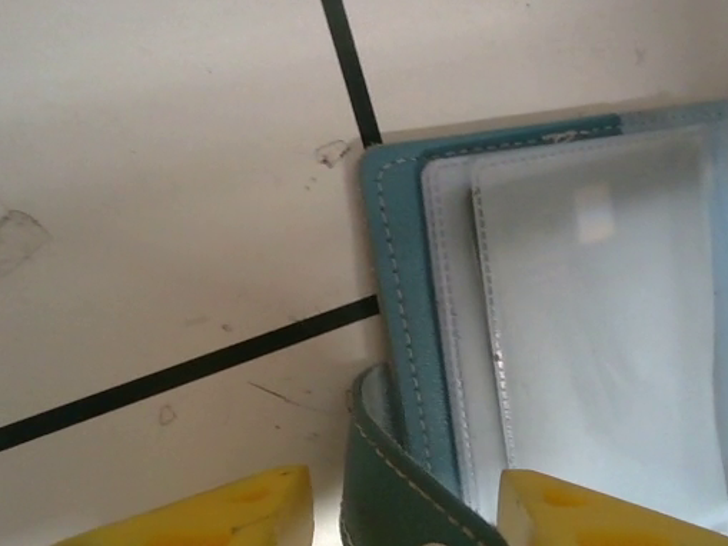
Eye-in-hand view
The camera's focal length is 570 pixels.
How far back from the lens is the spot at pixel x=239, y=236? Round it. 0.10 metres
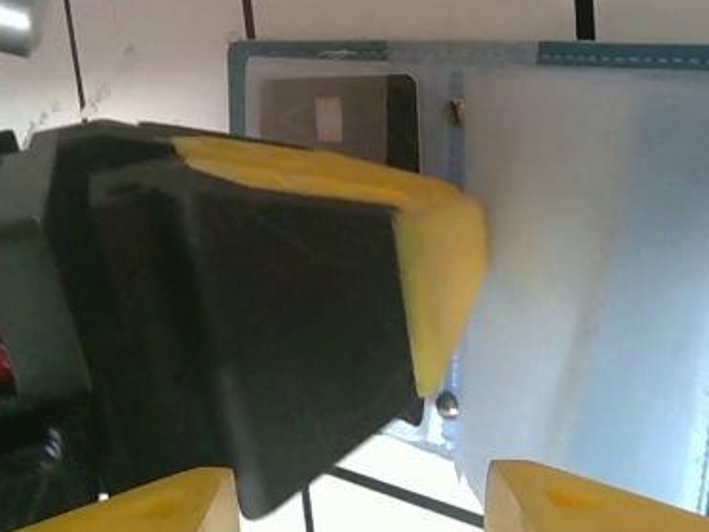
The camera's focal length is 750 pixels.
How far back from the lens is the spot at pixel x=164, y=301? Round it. 0.12 metres
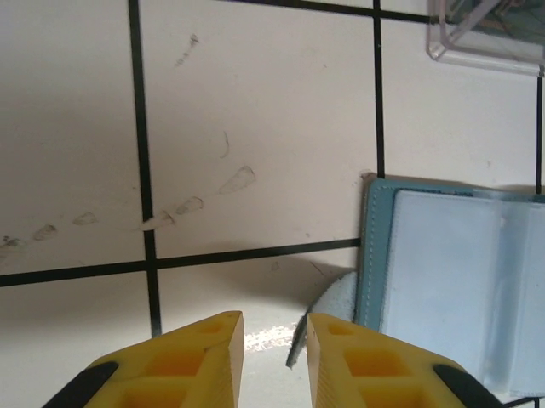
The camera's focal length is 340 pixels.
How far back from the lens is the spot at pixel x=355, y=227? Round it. 0.15 metres
